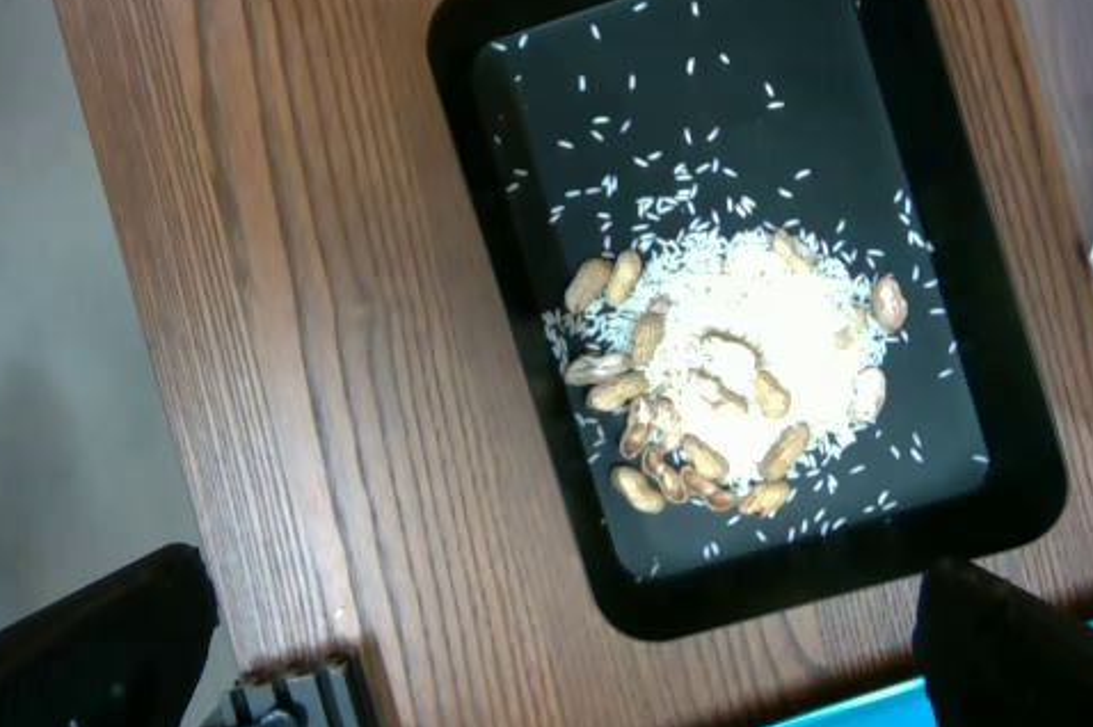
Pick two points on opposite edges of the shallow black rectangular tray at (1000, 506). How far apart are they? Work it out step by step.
Physical size ~ 19.4 cm
Edges: (513, 330), (980, 190)
Size in the image = sqrt((980 - 513)**2 + (330 - 190)**2) = 488 px
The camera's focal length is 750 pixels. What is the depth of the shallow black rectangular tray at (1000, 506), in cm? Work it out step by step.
Distance from the camera = focal length * physical size / size in the image = 750 * 19.4 / 488 = 29.8 cm
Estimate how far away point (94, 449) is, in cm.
116.5
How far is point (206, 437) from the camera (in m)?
0.343
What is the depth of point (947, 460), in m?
0.320
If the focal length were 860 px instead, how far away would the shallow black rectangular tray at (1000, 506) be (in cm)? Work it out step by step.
Distance from the camera = focal length * physical size / size in the image = 860 * 19.4 / 488 = 34.2 cm
